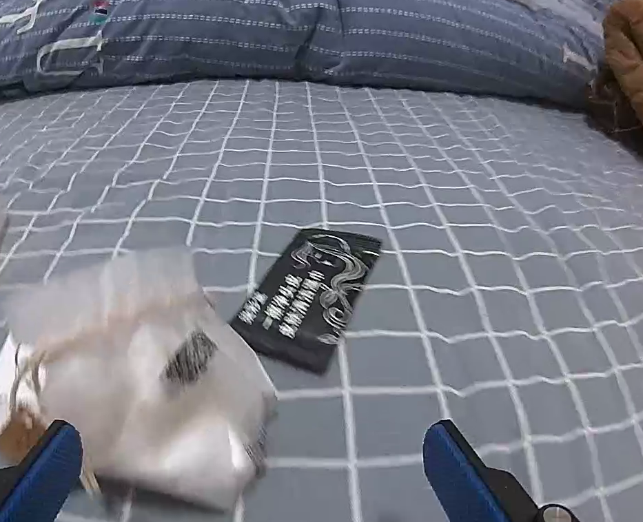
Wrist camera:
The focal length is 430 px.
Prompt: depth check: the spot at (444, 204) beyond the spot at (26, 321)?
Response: Yes.

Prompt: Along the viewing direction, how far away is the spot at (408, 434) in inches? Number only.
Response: 7.4

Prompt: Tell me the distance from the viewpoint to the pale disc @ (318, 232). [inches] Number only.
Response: Can't see any pale disc.

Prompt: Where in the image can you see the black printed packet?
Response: (309, 301)

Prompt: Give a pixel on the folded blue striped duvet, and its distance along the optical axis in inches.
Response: (233, 18), 23.3 inches

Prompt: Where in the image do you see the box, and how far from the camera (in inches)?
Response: Can't see any box.

